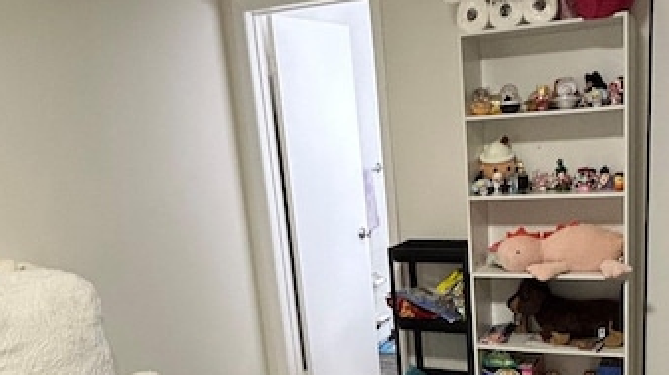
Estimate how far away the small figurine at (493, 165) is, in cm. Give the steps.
Edge pixels: (501, 137), (500, 194)
Actual size ~ 22.8 cm
Size in pixels = sqrt((501 - 500)**2 + (194 - 137)**2) = 57 px
Focal length ~ 710 px
Depth = focal length * actual size / size in pixels = 710 * 22.8 / 57 = 284.0 cm
